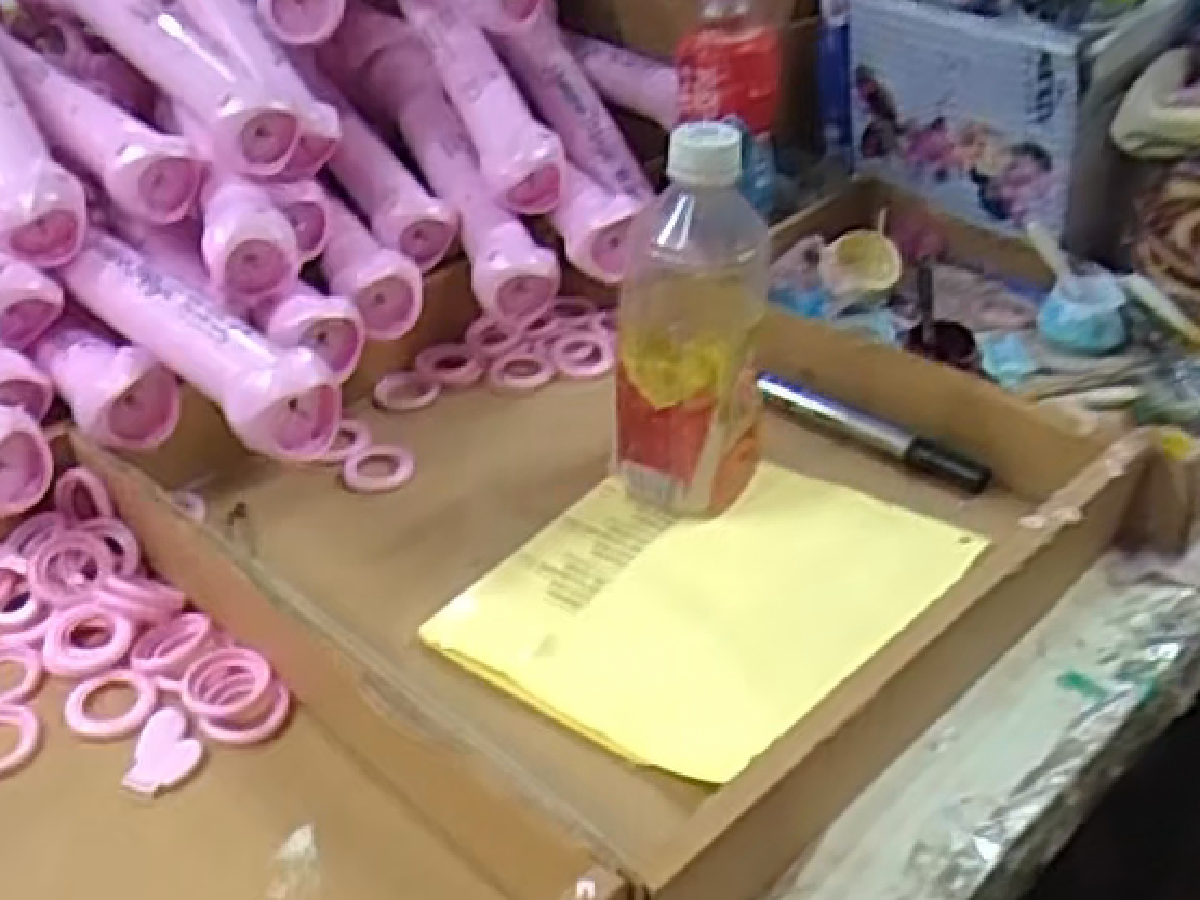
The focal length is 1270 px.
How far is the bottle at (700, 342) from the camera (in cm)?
60.0
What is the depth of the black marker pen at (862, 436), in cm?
66.2
